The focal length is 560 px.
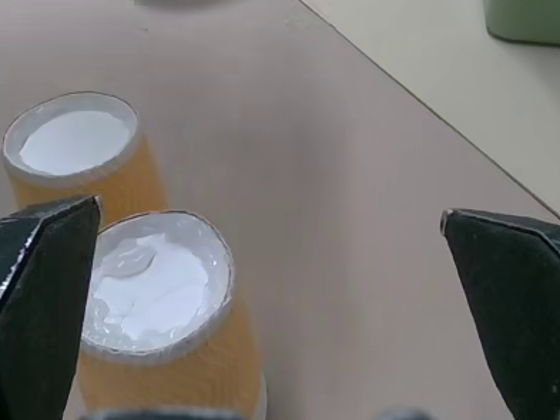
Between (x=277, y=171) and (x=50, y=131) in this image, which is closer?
(x=50, y=131)

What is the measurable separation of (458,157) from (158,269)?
0.717 ft

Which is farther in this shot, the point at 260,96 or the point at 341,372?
the point at 260,96

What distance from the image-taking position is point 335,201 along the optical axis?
295 millimetres

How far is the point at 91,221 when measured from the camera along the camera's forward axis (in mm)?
99

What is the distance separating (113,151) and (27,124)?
0.038 meters

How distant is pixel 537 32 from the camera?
39.8 centimetres

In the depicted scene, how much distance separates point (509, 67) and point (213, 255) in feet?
1.022

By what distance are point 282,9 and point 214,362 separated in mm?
352

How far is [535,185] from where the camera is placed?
307 millimetres

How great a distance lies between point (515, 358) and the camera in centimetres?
8.6

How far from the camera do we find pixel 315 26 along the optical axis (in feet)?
1.395

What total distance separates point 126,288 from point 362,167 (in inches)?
7.46

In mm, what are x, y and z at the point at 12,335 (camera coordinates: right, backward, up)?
(-30, -61, -14)

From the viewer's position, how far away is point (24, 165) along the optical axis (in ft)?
0.620

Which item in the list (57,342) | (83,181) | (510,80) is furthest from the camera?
(510,80)

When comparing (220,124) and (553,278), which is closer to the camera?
(553,278)

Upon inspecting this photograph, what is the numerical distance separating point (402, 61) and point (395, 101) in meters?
0.049

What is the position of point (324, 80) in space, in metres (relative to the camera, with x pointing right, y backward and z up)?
(0.029, -0.374, 0.086)

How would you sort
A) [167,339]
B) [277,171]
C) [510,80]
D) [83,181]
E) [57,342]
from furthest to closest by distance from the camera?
[510,80], [277,171], [83,181], [167,339], [57,342]

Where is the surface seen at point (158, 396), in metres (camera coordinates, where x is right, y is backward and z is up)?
(-0.033, -0.153, -0.051)

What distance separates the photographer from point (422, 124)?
0.344 m

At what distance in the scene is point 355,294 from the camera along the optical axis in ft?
0.834
